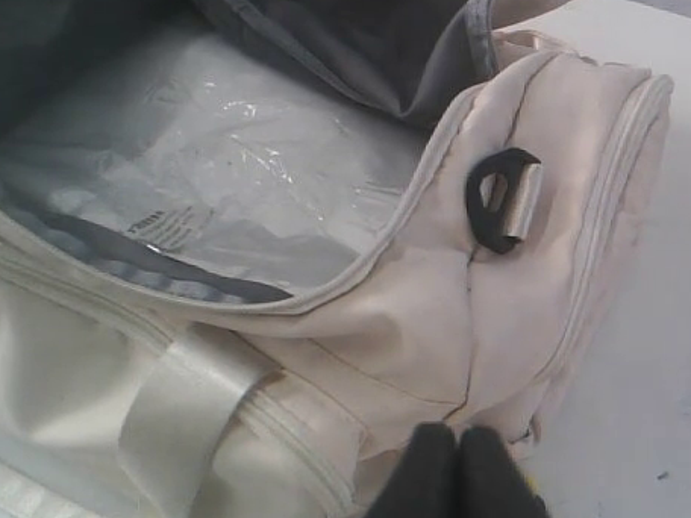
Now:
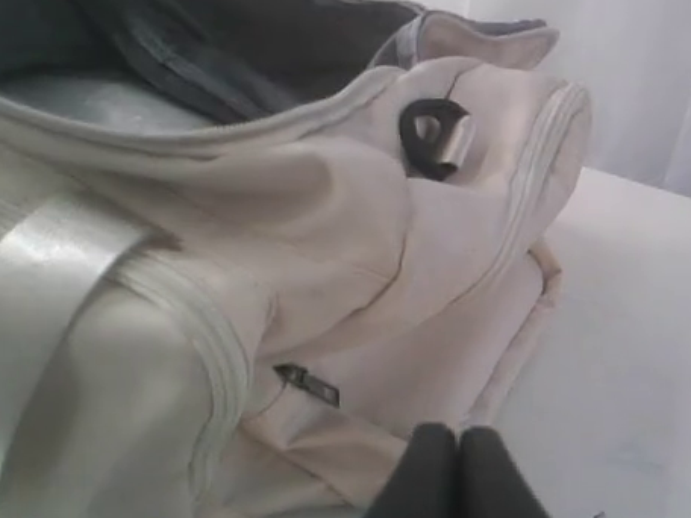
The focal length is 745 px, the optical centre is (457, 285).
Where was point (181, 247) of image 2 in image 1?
[285, 376]
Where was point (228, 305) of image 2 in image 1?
[327, 447]
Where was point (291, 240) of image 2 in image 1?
[373, 375]
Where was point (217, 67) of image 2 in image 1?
[290, 23]
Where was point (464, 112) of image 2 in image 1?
[531, 160]
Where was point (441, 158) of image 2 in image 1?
[506, 229]
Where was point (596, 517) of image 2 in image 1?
[660, 477]
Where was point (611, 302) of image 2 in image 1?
out of view
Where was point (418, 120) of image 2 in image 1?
[484, 182]
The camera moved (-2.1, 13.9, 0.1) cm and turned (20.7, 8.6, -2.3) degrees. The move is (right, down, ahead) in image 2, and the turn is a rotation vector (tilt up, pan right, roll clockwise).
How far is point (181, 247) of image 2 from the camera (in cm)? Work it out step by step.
Match in image 1: (285, 376)
Lens distortion: small
Corrected for the turn = (285, 376) rotated by (-20.7, -8.6, 2.3) degrees = (121, 678)
Shift in y = 678 − 247 = 431 px
Pixels from centre = 678 − 285 = 393 px
Depth = (focal length × move down − pixels from centre × move ahead) ÷ shift = (745 × 13.9 − 393 × 0.1) ÷ 431 = (10355.5 − 39.3) ÷ 431 = 10316.2 ÷ 431 = 23.9 cm
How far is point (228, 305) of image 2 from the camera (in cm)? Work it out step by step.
Match in image 1: (327, 447)
Lens distortion: small
Corrected for the turn = (327, 447) rotated by (-20.7, -8.6, 2.3) degrees = (160, 775)
Shift in y = 775 − 305 = 470 px
Pixels from centre = 775 − 285 = 490 px
Depth = (focal length × move down − pixels from centre × move ahead) ÷ shift = (745 × 13.9 − 490 × 0.1) ÷ 470 = (10355.5 − 49) ÷ 470 = 10306.5 ÷ 470 = 21.9 cm
